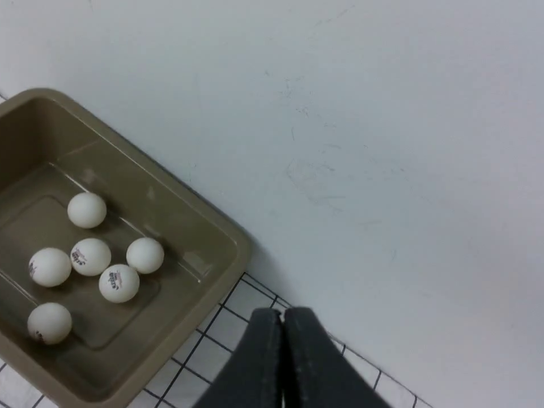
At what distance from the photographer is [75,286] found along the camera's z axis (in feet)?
1.776

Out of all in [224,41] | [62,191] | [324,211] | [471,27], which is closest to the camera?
[471,27]

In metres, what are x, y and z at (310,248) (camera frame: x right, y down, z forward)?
(0.037, 0.043, 0.495)

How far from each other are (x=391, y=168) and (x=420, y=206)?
37 mm

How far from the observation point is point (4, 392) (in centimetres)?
47.3

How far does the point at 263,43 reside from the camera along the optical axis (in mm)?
347

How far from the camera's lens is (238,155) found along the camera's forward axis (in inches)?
17.94

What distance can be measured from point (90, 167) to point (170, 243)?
0.127 meters

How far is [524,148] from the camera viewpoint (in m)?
0.296

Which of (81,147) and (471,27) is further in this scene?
(81,147)

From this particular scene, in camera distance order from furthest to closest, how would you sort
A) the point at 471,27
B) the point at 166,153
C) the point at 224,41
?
the point at 166,153, the point at 224,41, the point at 471,27

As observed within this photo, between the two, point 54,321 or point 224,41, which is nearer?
point 224,41

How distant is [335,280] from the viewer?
50.9 centimetres

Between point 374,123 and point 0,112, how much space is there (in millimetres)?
397

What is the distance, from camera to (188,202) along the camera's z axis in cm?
52.5

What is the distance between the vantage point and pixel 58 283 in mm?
518

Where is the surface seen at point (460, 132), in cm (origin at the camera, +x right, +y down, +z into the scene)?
(11.3, -4.3, 31.2)

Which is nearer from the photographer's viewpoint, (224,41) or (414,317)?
(224,41)

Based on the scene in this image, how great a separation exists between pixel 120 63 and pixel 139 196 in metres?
0.167

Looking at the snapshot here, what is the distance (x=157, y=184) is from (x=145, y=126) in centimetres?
6.3

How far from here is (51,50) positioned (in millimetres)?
502

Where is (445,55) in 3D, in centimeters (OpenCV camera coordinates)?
(9.4, -8.1, 28.2)

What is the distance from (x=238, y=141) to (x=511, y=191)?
0.218 meters
